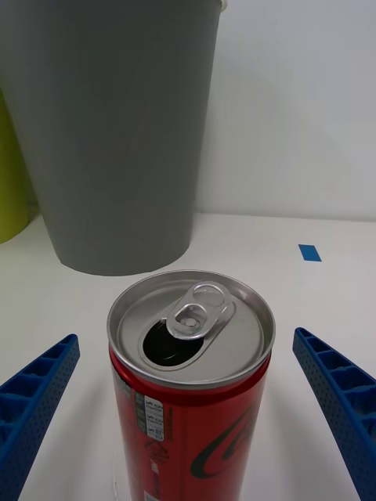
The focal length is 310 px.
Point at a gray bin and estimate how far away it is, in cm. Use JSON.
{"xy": [109, 126], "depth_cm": 23.1}
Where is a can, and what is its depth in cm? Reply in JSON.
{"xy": [189, 371], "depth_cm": 8.1}
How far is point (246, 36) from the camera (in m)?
0.348
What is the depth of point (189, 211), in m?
0.328
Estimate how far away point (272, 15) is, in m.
0.336
